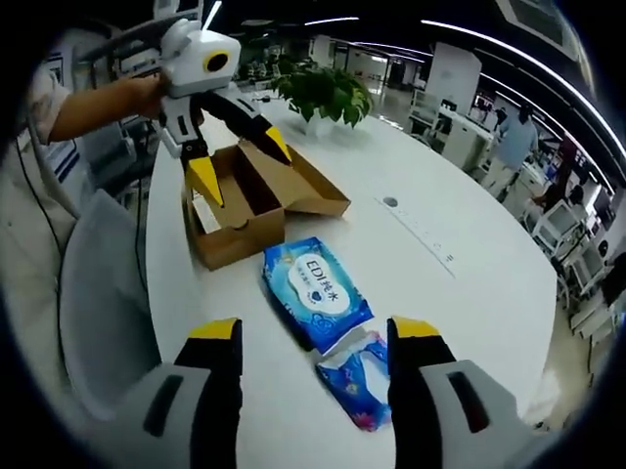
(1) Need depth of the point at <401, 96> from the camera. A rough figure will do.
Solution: Maybe 14 feet.
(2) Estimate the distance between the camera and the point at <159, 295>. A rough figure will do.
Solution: Close to 1 foot.
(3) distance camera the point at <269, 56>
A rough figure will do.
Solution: 14 feet, roughly.
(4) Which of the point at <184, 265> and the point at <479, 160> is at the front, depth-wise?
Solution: Pretty sure it's the point at <184, 265>.
